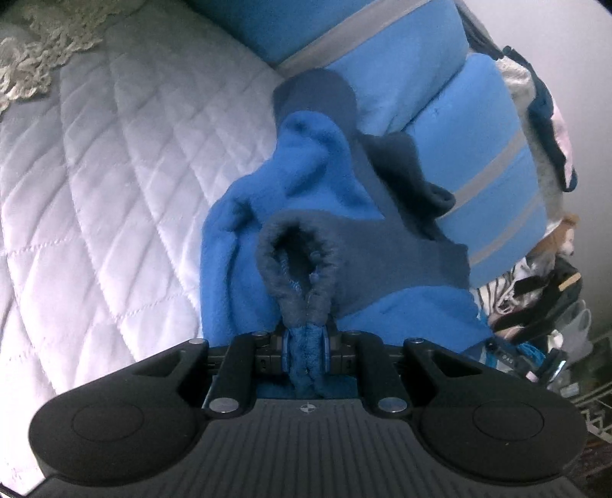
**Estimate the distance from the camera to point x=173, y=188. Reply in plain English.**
The distance from the camera to point x=173, y=188 comes out to 0.160 m.

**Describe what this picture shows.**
A black gripper is pinching a blue and dark grey piece of soft fabric on a pale quilted cover, with blue cushions and assorted clutter behind it.

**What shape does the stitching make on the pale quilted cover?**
The stitching makes diamond shapes.

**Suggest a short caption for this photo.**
A gripper takes hold of a soft garment on a quilted cover.

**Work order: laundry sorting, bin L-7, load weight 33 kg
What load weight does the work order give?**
The load weight is 33 kg.

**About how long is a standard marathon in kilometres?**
About 42 kilometres

